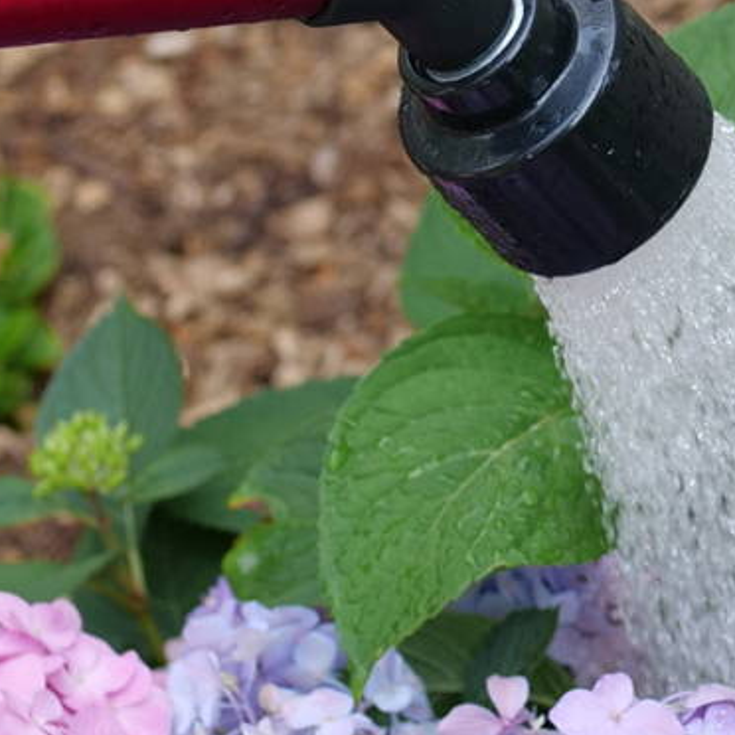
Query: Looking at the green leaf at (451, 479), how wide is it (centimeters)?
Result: 8.5
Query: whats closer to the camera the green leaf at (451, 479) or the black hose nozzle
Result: black hose nozzle
